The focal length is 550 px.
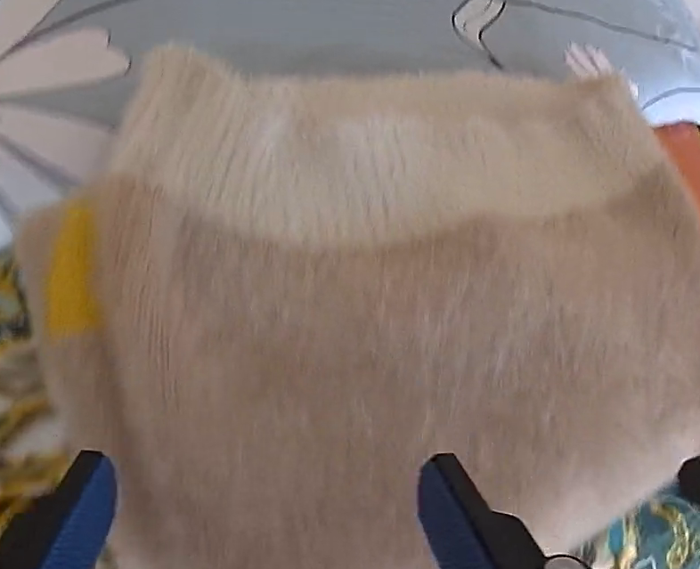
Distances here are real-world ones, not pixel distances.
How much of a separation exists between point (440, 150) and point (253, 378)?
13.8 centimetres

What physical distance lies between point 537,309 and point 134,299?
14.5cm

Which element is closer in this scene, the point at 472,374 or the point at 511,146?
the point at 472,374

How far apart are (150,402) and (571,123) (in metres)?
0.264

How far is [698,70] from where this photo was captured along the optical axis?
517 millimetres

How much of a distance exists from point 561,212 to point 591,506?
0.438ft

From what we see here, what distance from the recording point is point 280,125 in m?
0.212

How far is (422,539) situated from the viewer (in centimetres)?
15.2

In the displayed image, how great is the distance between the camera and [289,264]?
7.31 inches

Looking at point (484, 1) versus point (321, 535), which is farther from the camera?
point (484, 1)

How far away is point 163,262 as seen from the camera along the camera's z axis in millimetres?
157

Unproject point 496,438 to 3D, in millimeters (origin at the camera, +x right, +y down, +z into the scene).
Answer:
(51, 51, 178)

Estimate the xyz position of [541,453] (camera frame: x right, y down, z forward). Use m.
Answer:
(0.070, 0.059, 0.183)

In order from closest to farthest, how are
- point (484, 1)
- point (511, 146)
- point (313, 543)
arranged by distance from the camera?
1. point (313, 543)
2. point (511, 146)
3. point (484, 1)

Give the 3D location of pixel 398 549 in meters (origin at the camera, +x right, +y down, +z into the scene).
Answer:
(0.016, 0.077, 0.147)

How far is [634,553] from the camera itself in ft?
1.075

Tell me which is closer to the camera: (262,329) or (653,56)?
(262,329)

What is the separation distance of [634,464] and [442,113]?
0.182m

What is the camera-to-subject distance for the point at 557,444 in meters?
0.187

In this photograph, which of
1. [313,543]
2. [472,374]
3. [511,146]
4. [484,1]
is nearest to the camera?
[313,543]

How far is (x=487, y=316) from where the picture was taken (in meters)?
0.195

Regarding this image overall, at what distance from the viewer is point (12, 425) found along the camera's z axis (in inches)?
8.74
